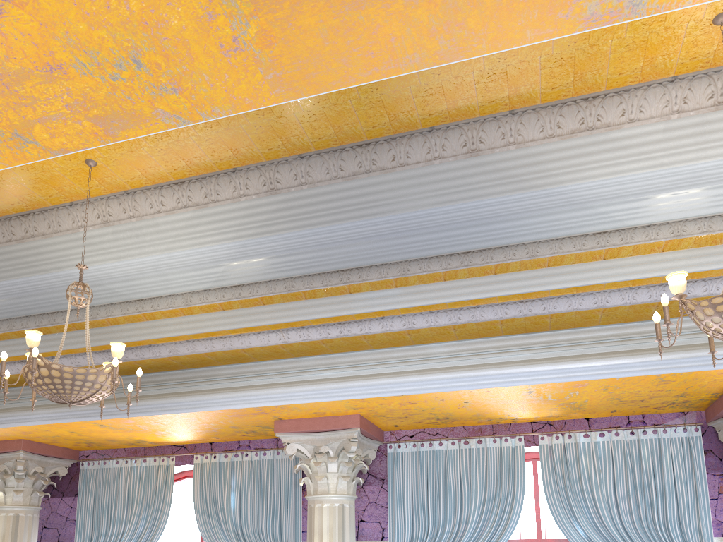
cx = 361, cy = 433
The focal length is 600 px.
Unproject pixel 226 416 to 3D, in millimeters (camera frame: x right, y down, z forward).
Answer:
(-1530, -198, 6840)

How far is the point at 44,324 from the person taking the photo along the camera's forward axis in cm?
645

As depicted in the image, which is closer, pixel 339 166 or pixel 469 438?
pixel 339 166

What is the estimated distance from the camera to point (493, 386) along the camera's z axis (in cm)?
570

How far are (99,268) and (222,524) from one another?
12.0 ft

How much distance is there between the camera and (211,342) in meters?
6.23

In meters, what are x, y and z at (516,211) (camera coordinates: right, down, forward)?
(1.25, -1.80, 4.89)

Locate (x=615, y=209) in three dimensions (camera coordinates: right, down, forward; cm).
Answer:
(200, -177, 477)

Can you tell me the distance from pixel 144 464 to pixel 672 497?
6841 millimetres

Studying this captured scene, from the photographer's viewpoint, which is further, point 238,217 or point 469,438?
point 469,438

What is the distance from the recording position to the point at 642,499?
6.70 meters

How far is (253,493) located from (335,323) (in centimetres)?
320

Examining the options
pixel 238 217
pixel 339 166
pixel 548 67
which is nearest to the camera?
pixel 548 67

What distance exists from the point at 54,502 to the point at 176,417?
363 cm

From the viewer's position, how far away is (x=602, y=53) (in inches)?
156

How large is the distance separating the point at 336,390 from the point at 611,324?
8.83 feet

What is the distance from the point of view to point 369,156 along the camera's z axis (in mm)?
4825

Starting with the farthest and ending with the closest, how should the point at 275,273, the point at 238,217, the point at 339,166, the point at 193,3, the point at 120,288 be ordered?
the point at 120,288
the point at 275,273
the point at 238,217
the point at 339,166
the point at 193,3

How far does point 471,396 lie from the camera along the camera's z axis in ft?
19.9

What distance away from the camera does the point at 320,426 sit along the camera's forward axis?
6910 mm

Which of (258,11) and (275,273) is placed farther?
(275,273)

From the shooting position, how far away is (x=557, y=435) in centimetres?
707

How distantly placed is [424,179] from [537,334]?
1926mm
